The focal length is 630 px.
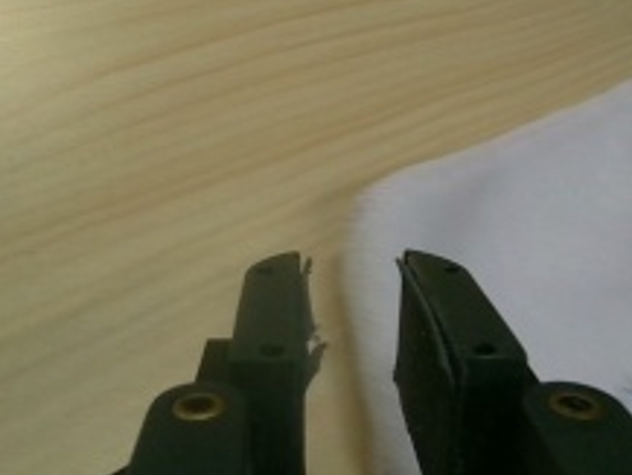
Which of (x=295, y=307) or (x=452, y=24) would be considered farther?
(x=452, y=24)

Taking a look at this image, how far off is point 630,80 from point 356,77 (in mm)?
140

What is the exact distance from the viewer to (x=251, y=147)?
18.5 cm

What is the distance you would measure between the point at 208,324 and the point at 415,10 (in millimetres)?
175

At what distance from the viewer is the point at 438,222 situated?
185mm

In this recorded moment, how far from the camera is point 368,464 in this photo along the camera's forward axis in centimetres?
13.9

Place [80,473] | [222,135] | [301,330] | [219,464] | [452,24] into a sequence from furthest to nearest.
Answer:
[452,24]
[222,135]
[80,473]
[301,330]
[219,464]

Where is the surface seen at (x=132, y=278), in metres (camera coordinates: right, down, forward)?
(-0.043, 0.010, 0.146)

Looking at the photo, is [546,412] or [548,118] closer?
[546,412]

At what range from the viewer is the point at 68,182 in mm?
156

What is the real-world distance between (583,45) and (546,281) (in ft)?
0.52

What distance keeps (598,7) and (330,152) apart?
20.9 centimetres

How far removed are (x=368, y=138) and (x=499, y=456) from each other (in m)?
0.14

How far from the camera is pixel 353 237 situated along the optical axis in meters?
0.17

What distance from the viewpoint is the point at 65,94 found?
0.17 m

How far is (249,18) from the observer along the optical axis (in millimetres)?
222

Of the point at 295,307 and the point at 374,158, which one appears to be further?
the point at 374,158

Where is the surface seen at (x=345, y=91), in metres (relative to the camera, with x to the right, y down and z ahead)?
(0.010, -0.049, 0.215)

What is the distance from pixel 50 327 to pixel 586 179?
0.18 m

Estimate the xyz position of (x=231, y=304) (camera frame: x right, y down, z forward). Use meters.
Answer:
(-0.020, 0.016, 0.151)

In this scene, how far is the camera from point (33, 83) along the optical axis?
171mm

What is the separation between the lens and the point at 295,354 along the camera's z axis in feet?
0.26

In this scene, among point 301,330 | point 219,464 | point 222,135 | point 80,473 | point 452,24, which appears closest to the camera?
point 219,464
